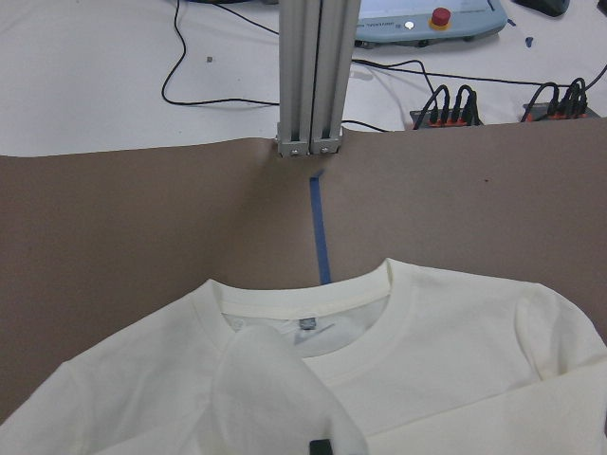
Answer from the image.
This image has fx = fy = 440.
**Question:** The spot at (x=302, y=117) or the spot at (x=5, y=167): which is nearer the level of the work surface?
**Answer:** the spot at (x=5, y=167)

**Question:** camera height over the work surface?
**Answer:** 37.9 cm

